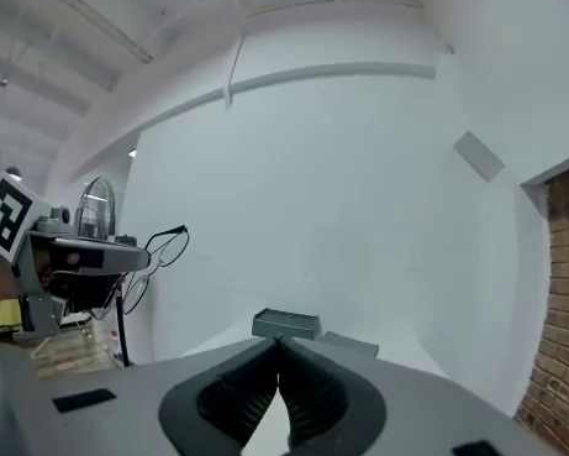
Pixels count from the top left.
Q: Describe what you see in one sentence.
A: Black gripper fingers point toward a pale surface with a dark greenish-grey box-like object on it, in front of a large white wall, with a fan and other equipment on the left and a brick wall on the right.
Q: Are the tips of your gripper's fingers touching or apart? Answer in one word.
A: Touching
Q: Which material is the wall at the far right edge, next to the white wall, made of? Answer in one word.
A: Brick
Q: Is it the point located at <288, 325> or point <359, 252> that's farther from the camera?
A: Point <359, 252>
